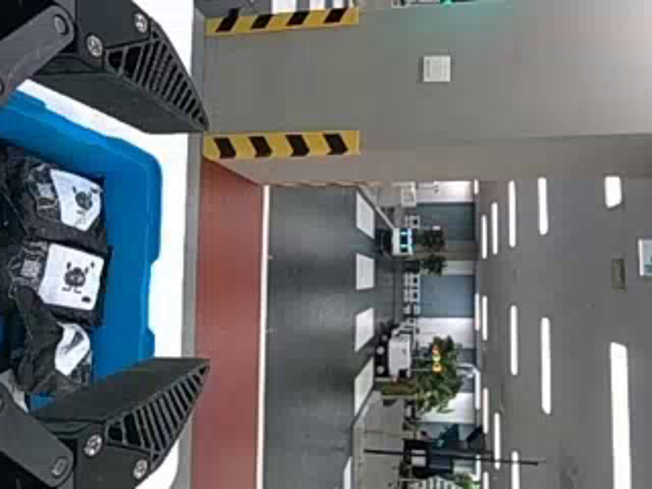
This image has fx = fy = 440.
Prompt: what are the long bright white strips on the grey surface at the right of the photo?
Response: they're ceiling lights.

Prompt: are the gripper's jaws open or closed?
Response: open

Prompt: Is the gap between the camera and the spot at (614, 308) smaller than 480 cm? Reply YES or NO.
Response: YES.

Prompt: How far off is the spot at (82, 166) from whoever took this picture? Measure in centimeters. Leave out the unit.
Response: 50

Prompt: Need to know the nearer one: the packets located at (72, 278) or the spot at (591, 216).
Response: packets located at (72, 278)

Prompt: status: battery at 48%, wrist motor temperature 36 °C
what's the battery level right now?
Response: the battery is at 48%.

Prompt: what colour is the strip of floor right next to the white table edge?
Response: dull red

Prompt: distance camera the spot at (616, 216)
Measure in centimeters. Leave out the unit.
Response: 343

